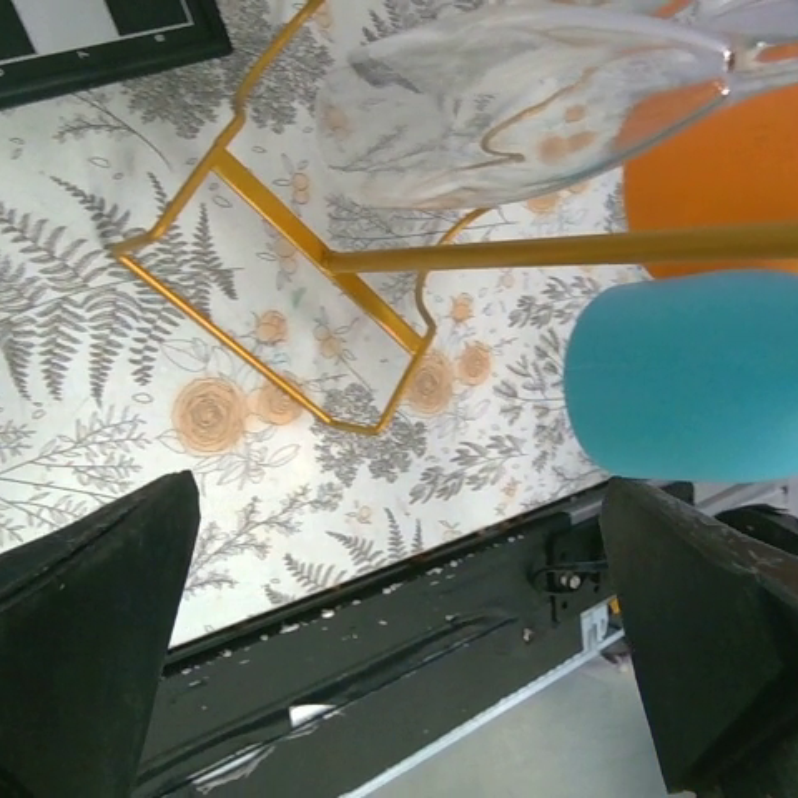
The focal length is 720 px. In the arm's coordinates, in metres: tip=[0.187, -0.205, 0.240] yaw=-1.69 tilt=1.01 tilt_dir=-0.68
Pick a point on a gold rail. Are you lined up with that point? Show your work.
Gold rail: pixel (735, 241)
Where the gripper would land if lowered vertically: (81, 417)
Error right in the picture ≈ 0.108 m
Error up in the picture ≈ 0.061 m
Picture right, in the arm's axes = (cos(yaw), sin(yaw)) = (cos(-1.69), sin(-1.69)) = (-0.119, -0.993)
Picture up, in the arm's axes = (-sin(yaw), cos(yaw)) = (0.993, -0.119)
Move = error right × picture right + error up × picture up = 0.108 × (-0.119, -0.993) + 0.061 × (0.993, -0.119) = (0.048, -0.115) m
Target = tip + move = (0.187, -0.205) + (0.048, -0.115) = (0.235, -0.320) m
Distance to move = √(0.048² + (-0.115)²) = 0.125 m
Lined up (within 0.02 m)? 0.125 ≥ 0.02, so no
